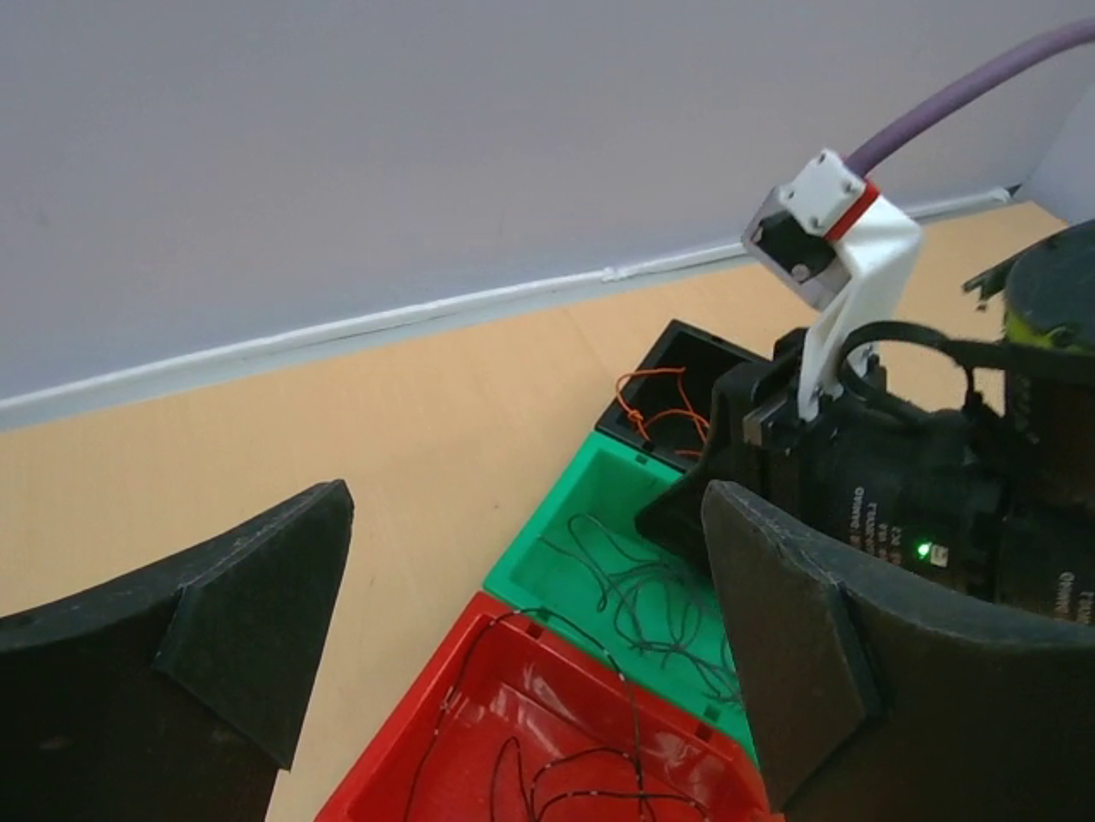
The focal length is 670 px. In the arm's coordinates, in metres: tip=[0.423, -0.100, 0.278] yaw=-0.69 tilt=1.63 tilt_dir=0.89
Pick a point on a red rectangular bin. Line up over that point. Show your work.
Red rectangular bin: pixel (531, 694)
Going straight down, the gripper lands at: (509, 794)
Offset right in the picture ≈ 0.009 m
Offset up in the picture ≈ 0.045 m
Picture right, in the arm's axes = (cos(yaw), sin(yaw)) = (cos(-0.69), sin(-0.69)) = (0.771, -0.637)
Picture up, in the arm's axes = (-sin(yaw), cos(yaw)) = (0.637, 0.771)
Move = offset right * picture right + offset up * picture up = 0.009 * (0.771, -0.637) + 0.045 * (0.637, 0.771) = (0.036, 0.029) m
New position = tip + move = (0.423, -0.100) + (0.036, 0.029) = (0.459, -0.071) m
Length of the move = sqrt(0.036^2 + 0.029^2) = 0.046 m
Already lined up (within 0.02 m)? 0.046 >= 0.02, so no
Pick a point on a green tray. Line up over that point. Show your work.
Green tray: pixel (606, 586)
Going straight down, the gripper lands at: (509, 794)
Offset right in the picture ≈ 0.054 m
Offset up in the picture ≈ 0.116 m
Picture right, in the arm's axes = (cos(yaw), sin(yaw)) = (cos(-0.69), sin(-0.69)) = (0.771, -0.637)
Picture up, in the arm's axes = (-sin(yaw), cos(yaw)) = (0.637, 0.771)
Move = offset right * picture right + offset up * picture up = 0.054 * (0.771, -0.637) + 0.116 * (0.637, 0.771) = (0.116, 0.055) m
New position = tip + move = (0.423, -0.100) + (0.116, 0.055) = (0.539, -0.045) m
Length of the move = sqrt(0.116^2 + 0.055^2) = 0.128 m
Already lined up (within 0.02 m)? 0.128 >= 0.02, so no
